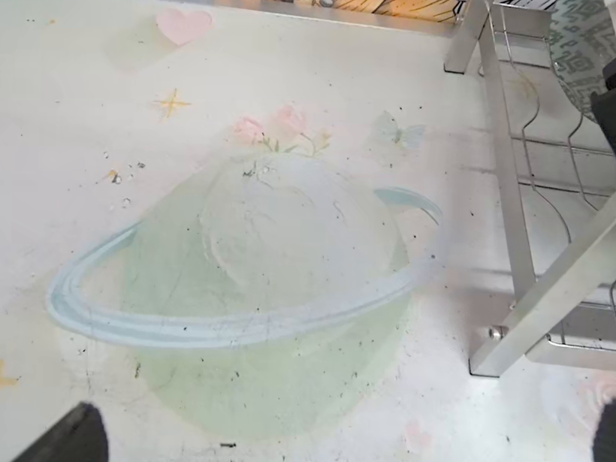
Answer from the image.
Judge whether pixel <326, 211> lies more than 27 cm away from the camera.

yes

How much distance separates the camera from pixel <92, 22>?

0.470 m.

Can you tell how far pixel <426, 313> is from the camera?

Its depth is about 0.357 m.

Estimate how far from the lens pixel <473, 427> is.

Somewhere near 0.325 m.

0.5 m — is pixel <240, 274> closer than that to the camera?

yes

